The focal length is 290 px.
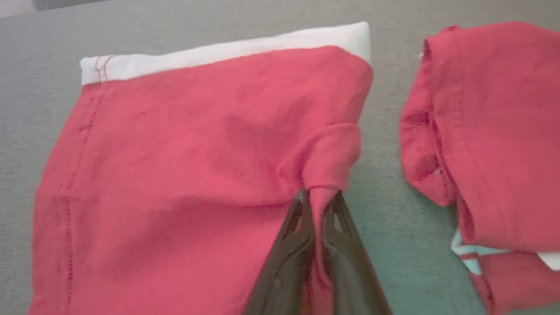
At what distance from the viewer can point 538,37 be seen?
0.14 metres

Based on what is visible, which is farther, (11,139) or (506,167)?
(11,139)

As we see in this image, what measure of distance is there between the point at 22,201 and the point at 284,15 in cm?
25.3

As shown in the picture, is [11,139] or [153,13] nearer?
[11,139]

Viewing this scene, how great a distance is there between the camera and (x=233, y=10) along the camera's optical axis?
0.953ft

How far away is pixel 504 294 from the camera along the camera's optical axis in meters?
0.12

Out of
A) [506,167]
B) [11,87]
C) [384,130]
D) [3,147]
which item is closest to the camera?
[506,167]

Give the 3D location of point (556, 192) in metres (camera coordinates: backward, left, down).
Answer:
(-0.125, -0.139, 0.017)

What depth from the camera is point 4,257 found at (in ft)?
0.65

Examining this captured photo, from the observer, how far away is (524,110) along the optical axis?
0.464 ft

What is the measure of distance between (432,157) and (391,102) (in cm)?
6.1

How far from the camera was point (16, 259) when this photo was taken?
195 mm

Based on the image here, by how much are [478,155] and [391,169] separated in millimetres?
50

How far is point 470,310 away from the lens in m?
0.13

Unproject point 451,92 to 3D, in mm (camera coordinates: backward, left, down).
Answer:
(-151, -96, -37)

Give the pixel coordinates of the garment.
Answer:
[175,174]

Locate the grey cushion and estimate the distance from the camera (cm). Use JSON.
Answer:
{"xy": [233, 6], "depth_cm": 29.4}

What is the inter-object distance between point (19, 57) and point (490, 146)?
0.42 meters

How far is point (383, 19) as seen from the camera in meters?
0.25
